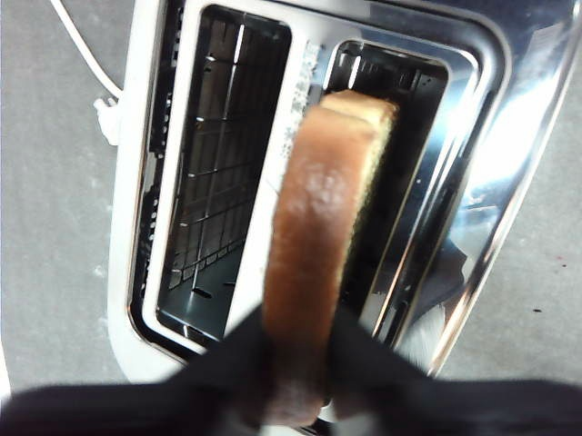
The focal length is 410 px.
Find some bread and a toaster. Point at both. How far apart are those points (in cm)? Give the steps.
Bread: at (342, 135), depth ~ 8.3 cm
Toaster: at (225, 74), depth ~ 17.6 cm
Gap across the image ~ 6.0 cm
Depth gap = 17.6 - 8.3 = 9.3 cm
Total distance = sqrt(gap across the image**2 + depth gap**2) = sqrt(6.0**2 + 9.3**2) = 11.1 cm
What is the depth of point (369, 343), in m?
0.093
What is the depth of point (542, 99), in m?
0.118
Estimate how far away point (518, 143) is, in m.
0.123
